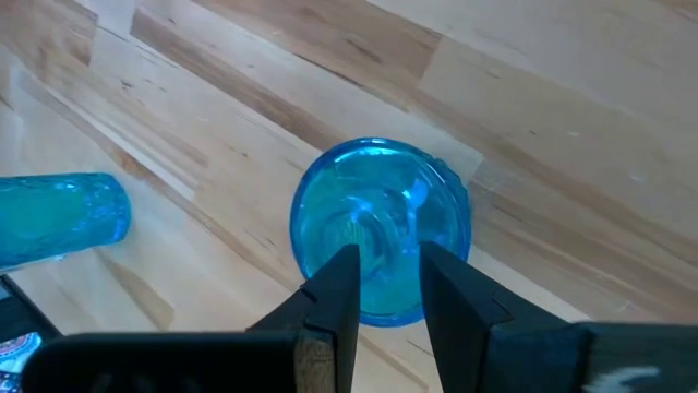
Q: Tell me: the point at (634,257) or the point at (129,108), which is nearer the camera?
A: point at (634,257)
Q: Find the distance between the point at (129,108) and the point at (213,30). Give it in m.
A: 0.106
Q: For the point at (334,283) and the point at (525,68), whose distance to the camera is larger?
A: point at (525,68)
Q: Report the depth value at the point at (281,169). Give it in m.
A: 0.232
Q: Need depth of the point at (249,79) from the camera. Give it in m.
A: 0.234
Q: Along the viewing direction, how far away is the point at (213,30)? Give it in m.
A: 0.241
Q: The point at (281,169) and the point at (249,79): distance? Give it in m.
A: 0.064
